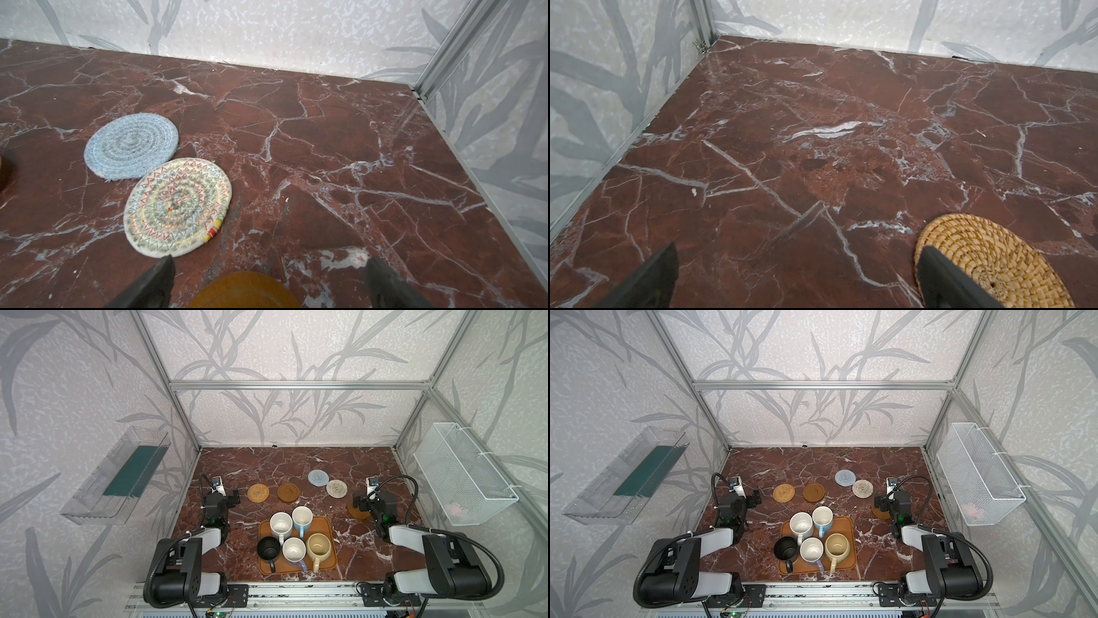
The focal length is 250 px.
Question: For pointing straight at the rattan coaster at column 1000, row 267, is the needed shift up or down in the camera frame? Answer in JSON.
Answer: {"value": "down"}

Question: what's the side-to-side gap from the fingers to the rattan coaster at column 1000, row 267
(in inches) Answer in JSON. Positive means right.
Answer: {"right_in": 6.3}

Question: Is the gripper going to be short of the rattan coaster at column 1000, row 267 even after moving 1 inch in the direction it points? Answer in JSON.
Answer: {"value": true}

